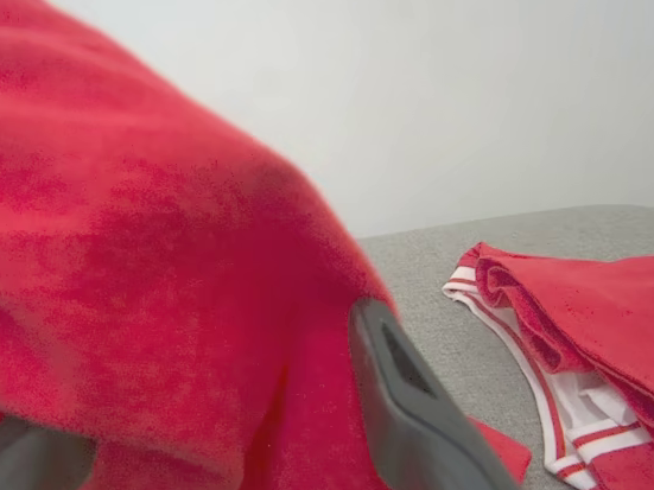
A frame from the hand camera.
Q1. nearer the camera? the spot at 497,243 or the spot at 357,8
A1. spot at 497,243

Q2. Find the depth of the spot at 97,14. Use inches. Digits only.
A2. 21.0

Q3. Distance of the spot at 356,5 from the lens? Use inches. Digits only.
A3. 21.8

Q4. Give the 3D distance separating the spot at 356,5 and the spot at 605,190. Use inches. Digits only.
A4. 12.4

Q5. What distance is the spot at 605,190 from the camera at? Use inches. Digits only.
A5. 25.1

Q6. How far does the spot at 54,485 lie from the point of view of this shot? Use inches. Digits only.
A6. 3.0

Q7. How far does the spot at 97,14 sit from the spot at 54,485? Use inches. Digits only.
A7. 21.5

